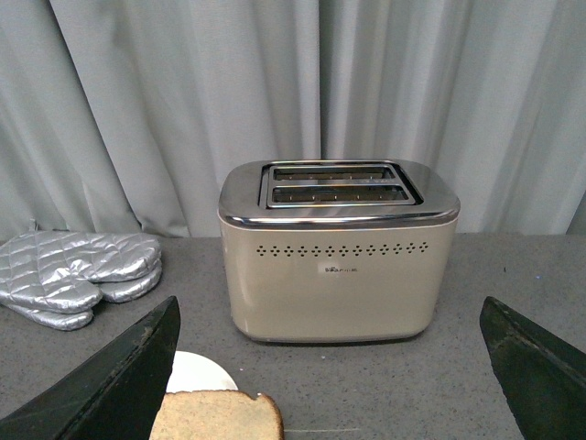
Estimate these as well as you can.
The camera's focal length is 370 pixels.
> Please tell me the depth of the bread as seen from the camera. Answer in a sentence.
In this image, the depth of the bread is roughly 33.7 centimetres.
> What translation, sideways and vertical only, points the jaws at the bread? Answer in a sentence.
Getting the TCP in line with the bread takes 7.1 centimetres to the left and 25.3 centimetres down.
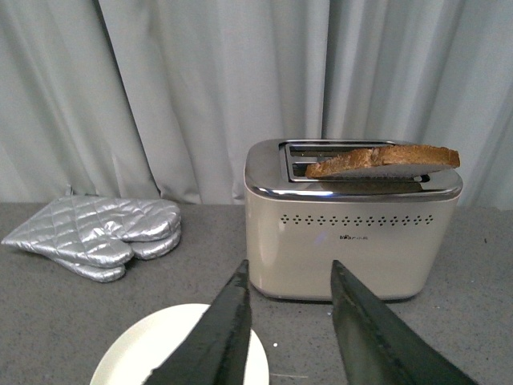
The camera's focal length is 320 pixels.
> Please tell me the depth of the bread as seen from the camera. Answer in a sentence.
In this image, the depth of the bread is roughly 26.1 centimetres.
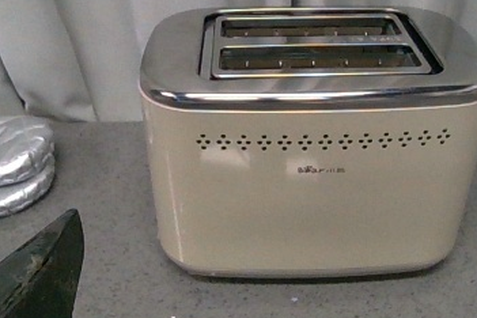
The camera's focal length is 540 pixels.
> Please tell me the depth of the toaster as seen from the camera. Answer in a sentence.
In this image, the depth of the toaster is roughly 35.0 centimetres.
